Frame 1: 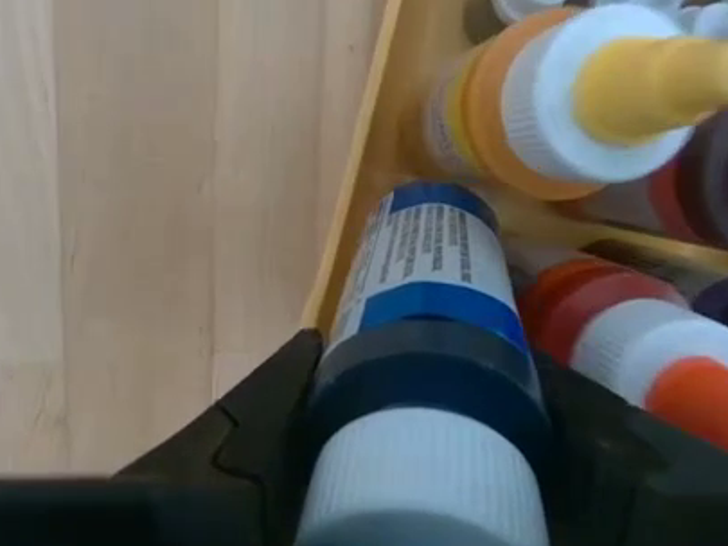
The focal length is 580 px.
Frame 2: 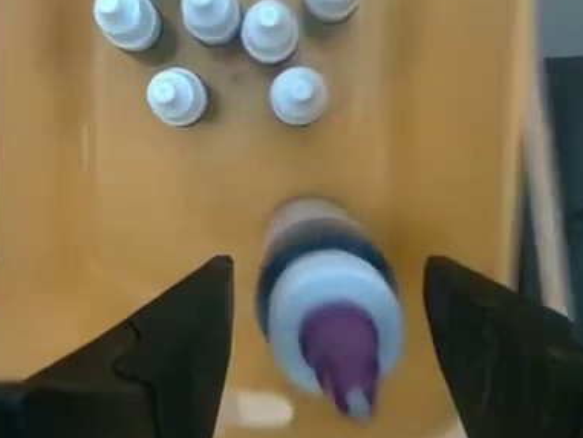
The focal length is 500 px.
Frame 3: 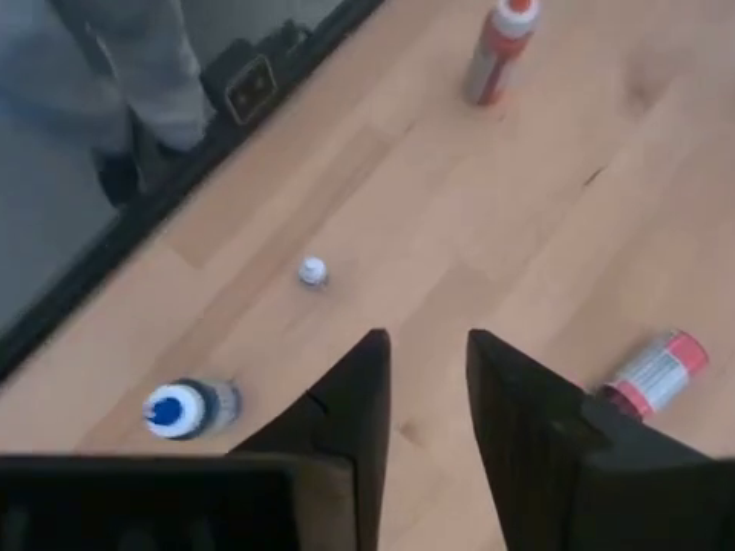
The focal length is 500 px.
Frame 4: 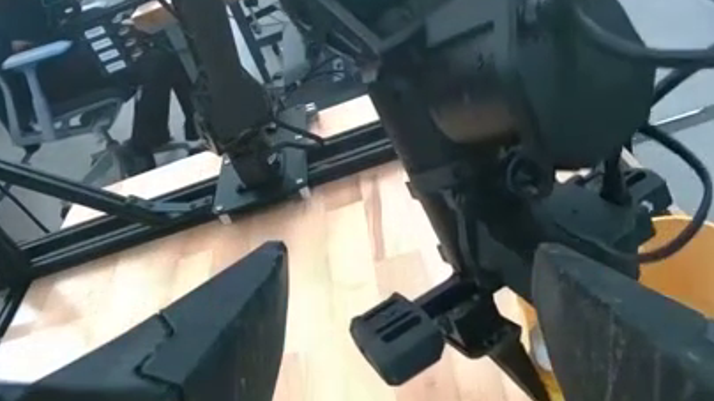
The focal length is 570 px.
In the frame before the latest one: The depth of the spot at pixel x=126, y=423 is 13.8 inches.
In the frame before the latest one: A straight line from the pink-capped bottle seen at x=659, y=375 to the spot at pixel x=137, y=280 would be 14.9 inches long.
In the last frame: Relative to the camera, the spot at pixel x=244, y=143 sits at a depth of 27.0 inches.
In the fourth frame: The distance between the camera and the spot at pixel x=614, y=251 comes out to 9.4 inches.
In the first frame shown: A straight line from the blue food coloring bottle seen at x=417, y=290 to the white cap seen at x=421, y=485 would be 1.2 inches long.
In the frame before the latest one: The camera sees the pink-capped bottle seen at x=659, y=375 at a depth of 13.1 inches.
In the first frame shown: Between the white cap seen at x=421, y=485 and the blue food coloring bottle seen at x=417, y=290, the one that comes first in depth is the white cap.
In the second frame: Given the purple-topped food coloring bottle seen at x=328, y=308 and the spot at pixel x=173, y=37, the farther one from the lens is the spot at pixel x=173, y=37.
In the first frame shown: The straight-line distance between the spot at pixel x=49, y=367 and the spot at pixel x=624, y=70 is 7.0 inches.
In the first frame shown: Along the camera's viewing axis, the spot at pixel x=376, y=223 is 4.7 inches out.
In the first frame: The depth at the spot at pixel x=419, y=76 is 6.8 inches.
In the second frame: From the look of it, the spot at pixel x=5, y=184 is 5.7 inches from the camera.
